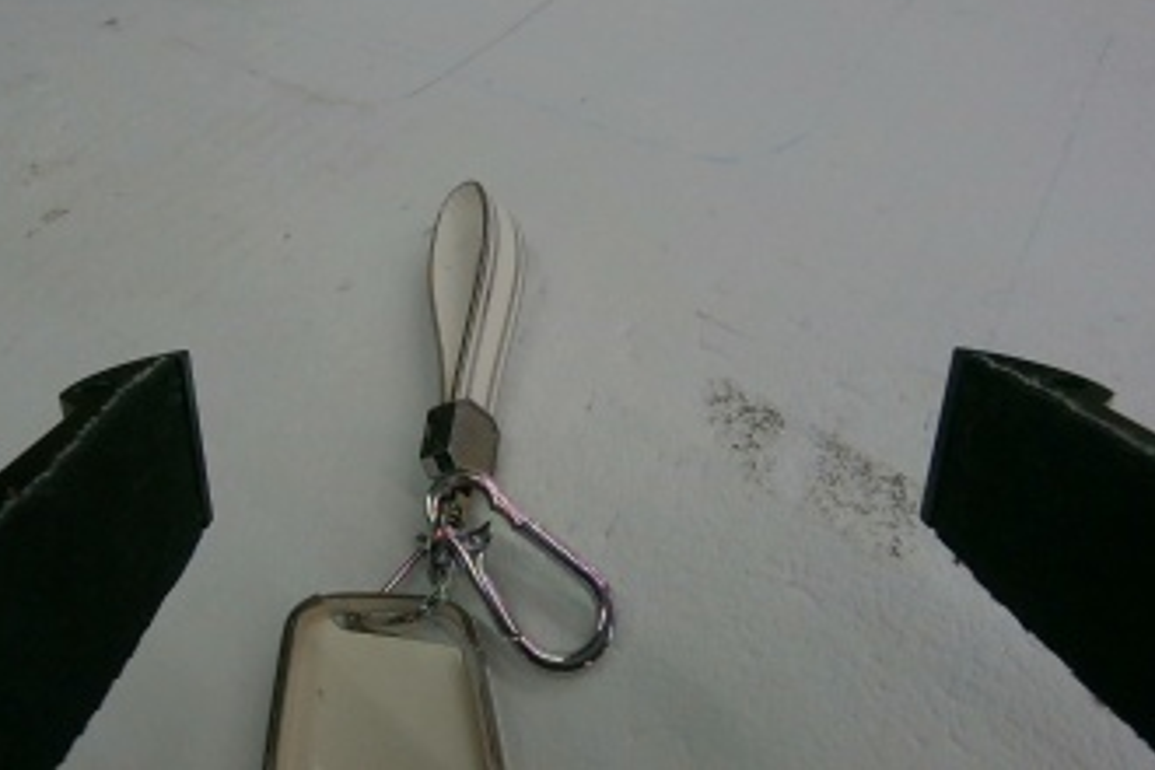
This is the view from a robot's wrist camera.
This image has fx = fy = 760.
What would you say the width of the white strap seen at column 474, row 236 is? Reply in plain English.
Around 0.9 inches across.

